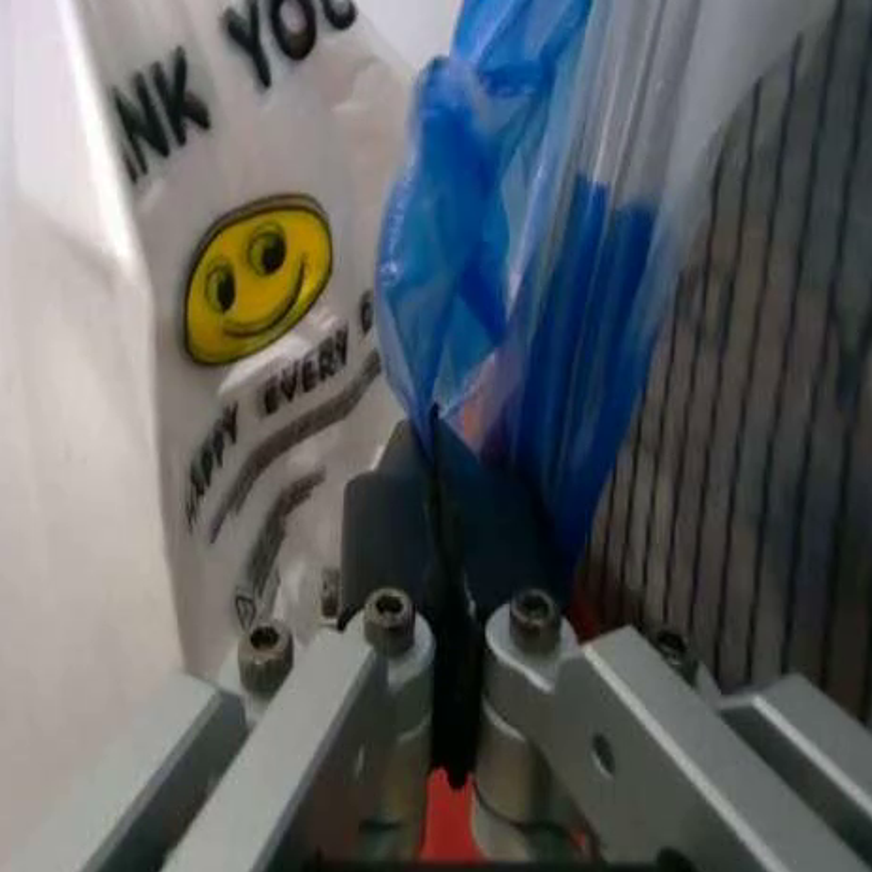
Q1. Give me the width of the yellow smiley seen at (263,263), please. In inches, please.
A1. About 3.2 inches.

